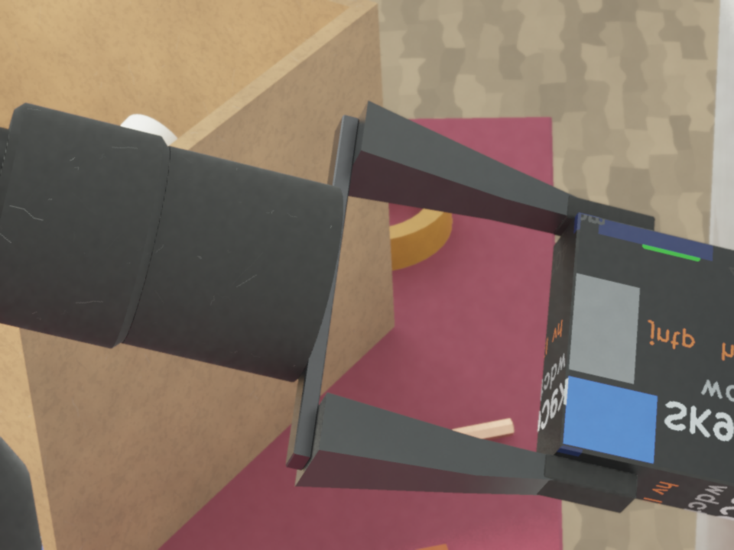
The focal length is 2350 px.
**Question:** From this vantage point, how far off is point (388,63)?
**Answer:** Point (388,63) is at a depth of 3.13 meters.

**Question:** Please report the distance between the lens and point (660,380).
**Answer:** The photo places point (660,380) at a depth of 0.79 meters.

**Question:** What's the 3D distance point (264,386) to point (37,439)?
**Answer:** Point (264,386) and point (37,439) are 0.19 meters apart.

